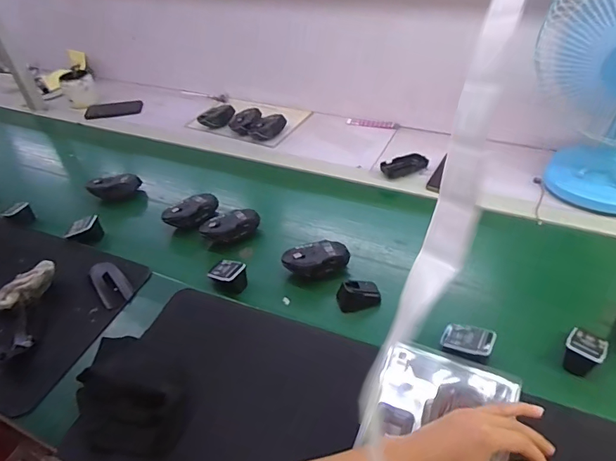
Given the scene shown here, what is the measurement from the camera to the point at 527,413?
1.519ft

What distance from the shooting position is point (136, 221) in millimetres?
977

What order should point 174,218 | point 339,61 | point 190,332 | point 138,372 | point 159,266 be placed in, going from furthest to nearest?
point 339,61 > point 159,266 > point 174,218 > point 190,332 > point 138,372

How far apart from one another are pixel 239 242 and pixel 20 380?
421 millimetres

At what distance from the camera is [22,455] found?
0.842 metres

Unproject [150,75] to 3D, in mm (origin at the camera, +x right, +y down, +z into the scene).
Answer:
(-495, -486, 1347)

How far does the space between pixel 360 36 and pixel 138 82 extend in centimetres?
70.3

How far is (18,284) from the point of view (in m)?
0.765

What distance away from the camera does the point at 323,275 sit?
2.425ft

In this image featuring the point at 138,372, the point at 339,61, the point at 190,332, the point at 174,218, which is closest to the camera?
the point at 138,372

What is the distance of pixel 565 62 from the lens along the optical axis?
0.750 m

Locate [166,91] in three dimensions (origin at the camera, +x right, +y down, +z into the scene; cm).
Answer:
(-44.3, -43.6, 134.1)

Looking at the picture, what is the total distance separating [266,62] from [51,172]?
0.706m

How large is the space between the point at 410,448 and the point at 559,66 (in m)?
0.695

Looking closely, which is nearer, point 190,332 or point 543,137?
point 190,332

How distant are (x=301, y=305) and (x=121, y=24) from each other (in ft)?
3.666

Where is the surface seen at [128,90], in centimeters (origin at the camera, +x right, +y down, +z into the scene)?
(-56.9, -44.4, 135.9)

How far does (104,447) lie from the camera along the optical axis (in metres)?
0.584

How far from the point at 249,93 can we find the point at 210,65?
14.5 centimetres

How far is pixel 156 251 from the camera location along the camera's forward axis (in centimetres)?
106.3

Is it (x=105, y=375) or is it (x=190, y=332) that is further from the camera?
(x=190, y=332)

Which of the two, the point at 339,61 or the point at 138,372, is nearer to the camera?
the point at 138,372

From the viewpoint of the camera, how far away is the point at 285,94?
1.345 metres
